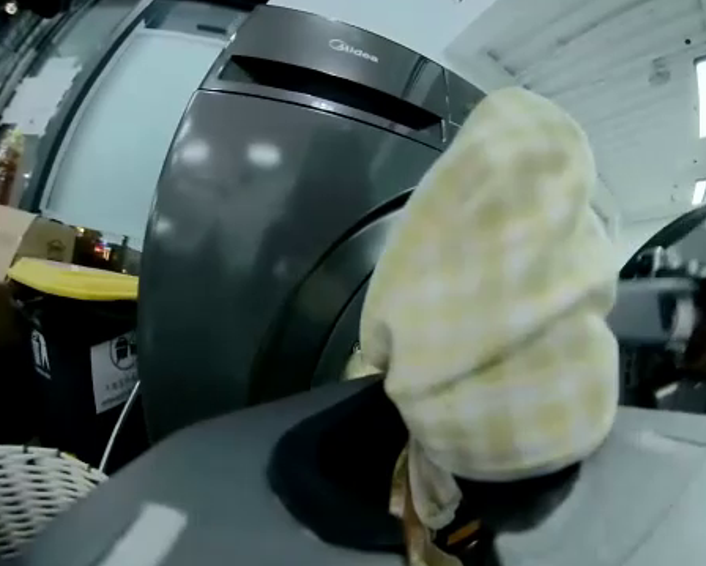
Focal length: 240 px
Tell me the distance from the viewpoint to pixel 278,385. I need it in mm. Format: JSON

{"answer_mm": 146}

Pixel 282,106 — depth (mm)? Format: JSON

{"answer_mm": 139}

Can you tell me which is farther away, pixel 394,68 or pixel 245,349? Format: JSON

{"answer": "pixel 394,68"}

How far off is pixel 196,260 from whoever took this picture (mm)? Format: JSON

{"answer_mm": 131}

